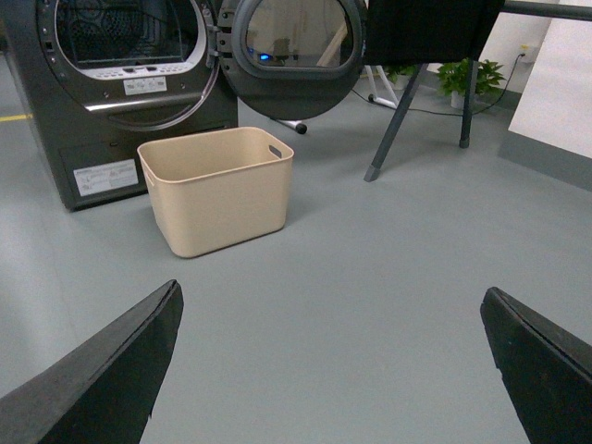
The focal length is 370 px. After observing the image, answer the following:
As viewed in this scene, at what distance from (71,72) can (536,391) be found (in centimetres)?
118.4

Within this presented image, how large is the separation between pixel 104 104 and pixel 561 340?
1.18 meters

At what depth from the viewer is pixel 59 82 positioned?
959mm

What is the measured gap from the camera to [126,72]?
41.46 inches

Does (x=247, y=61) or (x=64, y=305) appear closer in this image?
(x=64, y=305)

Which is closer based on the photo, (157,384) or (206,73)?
(157,384)

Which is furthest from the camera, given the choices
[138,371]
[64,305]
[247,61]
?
[247,61]

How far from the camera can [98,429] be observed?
67 mm

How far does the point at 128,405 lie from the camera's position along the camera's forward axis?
0.08 meters

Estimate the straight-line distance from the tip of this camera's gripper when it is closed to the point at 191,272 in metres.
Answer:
0.88

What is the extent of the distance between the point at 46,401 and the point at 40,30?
1143 mm

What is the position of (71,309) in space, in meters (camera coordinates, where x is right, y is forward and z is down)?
(-0.493, 0.806, 0.180)

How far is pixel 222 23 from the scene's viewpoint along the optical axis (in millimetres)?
1053

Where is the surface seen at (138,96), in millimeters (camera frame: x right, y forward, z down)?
(-454, 1060, -378)

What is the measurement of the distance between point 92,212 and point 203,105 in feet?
1.57

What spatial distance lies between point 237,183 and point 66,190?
1.783 feet

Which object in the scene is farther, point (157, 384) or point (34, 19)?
point (34, 19)

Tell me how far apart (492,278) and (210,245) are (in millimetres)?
764

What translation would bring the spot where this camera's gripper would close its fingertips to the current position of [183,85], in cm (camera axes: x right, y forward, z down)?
(-34.7, 100.4, -44.6)

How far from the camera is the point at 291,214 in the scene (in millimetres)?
1215

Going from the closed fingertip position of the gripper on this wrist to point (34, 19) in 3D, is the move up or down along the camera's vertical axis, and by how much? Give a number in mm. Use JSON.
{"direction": "up", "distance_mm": 518}

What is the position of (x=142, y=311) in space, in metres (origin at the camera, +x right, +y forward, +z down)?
(-0.035, 0.084, 0.019)

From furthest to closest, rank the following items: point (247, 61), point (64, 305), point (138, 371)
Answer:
point (247, 61) → point (64, 305) → point (138, 371)

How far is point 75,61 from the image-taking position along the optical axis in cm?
105.4

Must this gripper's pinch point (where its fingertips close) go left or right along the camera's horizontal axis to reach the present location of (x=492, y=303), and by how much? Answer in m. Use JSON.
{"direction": "right", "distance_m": 0.041}

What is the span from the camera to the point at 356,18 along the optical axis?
3.773 feet

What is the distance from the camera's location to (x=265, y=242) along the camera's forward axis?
1072mm
